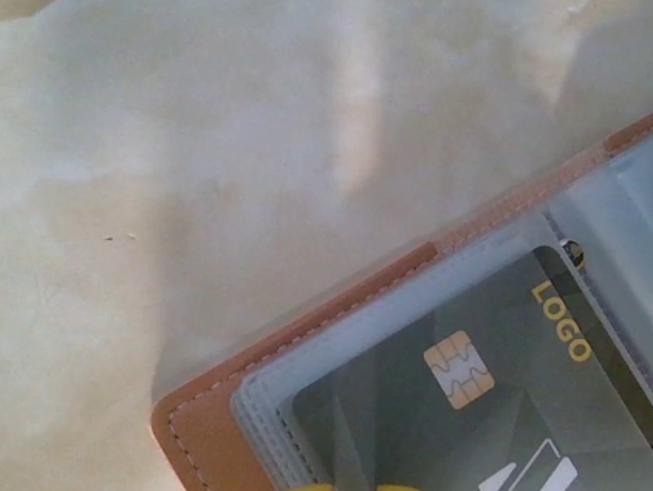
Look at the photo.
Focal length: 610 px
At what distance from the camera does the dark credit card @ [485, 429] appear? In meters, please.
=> Around 0.098 metres
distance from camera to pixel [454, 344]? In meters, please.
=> Around 0.101 metres
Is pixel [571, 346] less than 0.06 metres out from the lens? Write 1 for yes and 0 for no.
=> 0
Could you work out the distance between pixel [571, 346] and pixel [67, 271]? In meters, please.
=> Around 0.085 metres
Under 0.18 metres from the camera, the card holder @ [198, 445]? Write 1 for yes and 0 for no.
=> 1
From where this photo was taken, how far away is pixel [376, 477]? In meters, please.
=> Around 0.095 metres
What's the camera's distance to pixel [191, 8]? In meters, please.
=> Around 0.113 metres
